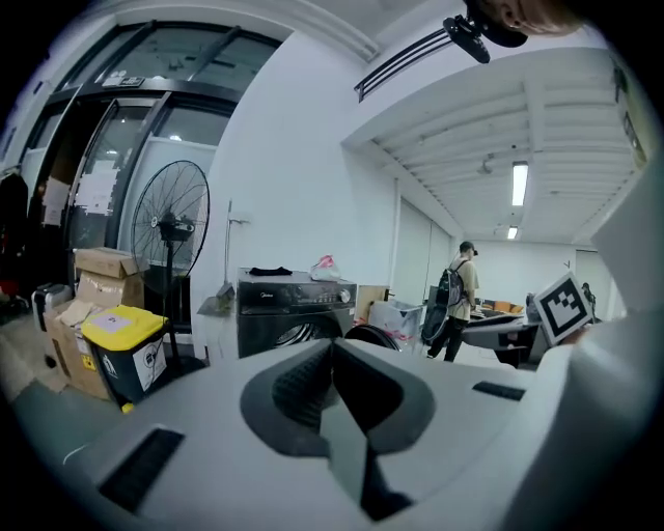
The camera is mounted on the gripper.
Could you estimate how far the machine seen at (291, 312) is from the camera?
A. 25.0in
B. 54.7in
A
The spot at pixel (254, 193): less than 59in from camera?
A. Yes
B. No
A
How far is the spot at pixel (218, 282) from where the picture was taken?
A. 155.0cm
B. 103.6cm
B
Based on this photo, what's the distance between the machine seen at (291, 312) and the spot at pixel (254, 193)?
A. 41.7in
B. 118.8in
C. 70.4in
A
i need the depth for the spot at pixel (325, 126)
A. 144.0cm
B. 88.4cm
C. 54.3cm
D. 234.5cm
A
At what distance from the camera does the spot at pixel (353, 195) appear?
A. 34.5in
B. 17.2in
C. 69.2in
C
